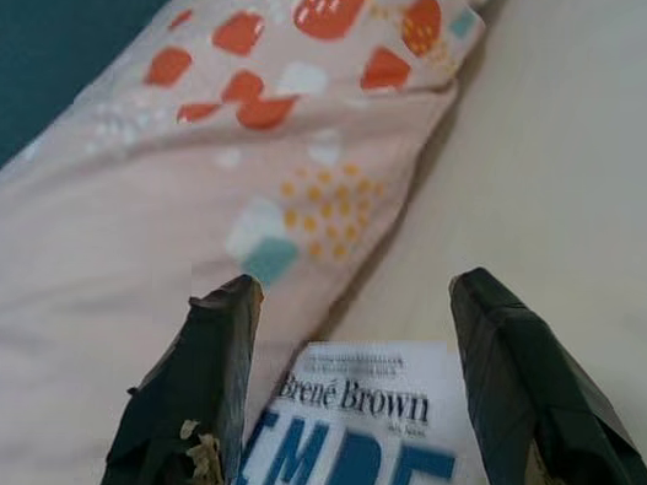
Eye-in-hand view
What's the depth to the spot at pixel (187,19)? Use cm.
Roughly 27.3cm.
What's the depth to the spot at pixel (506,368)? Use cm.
Roughly 7.8cm.
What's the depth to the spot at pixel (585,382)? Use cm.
Roughly 7.3cm.
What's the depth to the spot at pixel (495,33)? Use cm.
Roughly 33.7cm.
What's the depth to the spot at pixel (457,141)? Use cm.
Roughly 27.9cm.
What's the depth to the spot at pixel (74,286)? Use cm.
Roughly 20.0cm.
